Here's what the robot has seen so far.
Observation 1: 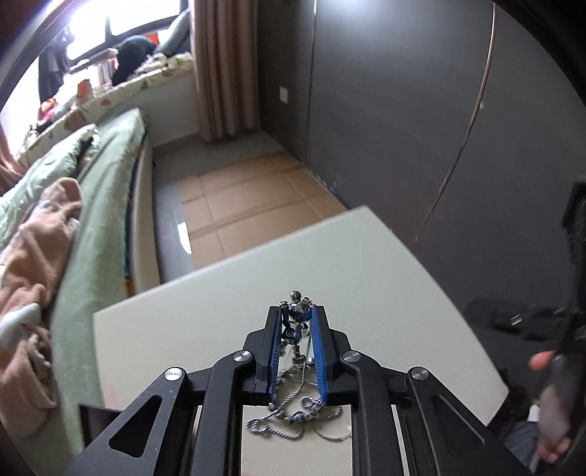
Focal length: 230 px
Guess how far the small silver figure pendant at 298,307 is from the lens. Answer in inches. 5.0 in
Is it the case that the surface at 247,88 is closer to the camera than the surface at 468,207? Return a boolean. false
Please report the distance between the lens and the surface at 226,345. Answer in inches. 8.3 in
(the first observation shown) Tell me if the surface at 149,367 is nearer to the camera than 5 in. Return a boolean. false
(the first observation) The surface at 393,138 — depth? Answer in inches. 23.2 in
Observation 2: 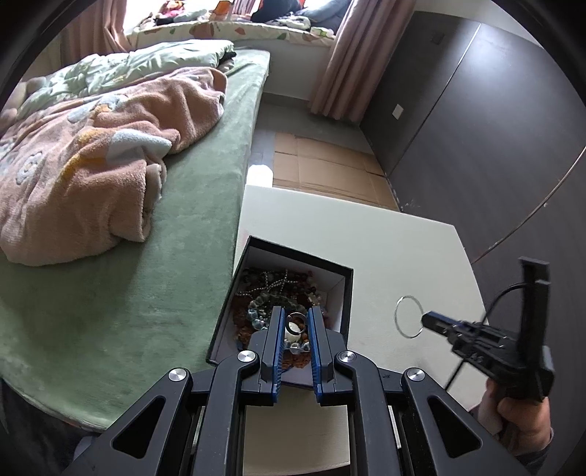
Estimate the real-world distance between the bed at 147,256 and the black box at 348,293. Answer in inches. 8.7 in
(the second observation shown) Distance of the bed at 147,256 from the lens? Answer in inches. 8.6 in
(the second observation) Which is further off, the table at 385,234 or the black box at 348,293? the table
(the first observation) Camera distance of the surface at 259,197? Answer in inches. 40.2 in
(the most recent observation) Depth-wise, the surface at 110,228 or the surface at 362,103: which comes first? the surface at 110,228
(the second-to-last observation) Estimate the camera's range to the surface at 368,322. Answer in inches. 9.0 in
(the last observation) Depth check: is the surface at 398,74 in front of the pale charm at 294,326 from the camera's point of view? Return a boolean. false
